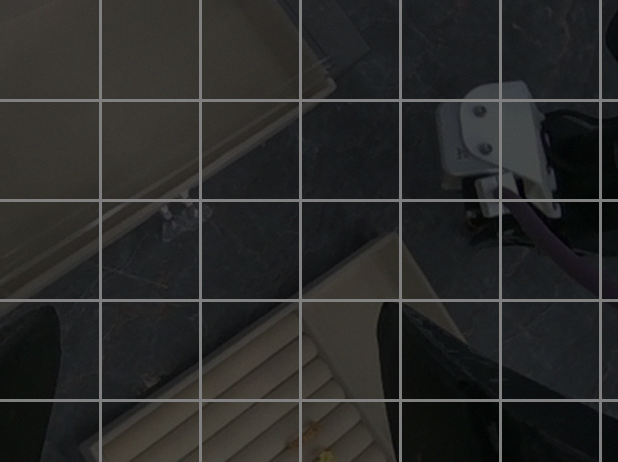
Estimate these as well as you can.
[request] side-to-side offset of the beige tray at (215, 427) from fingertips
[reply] Left by 0.3 centimetres
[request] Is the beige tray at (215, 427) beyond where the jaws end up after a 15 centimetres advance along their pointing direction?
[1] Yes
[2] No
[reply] 2
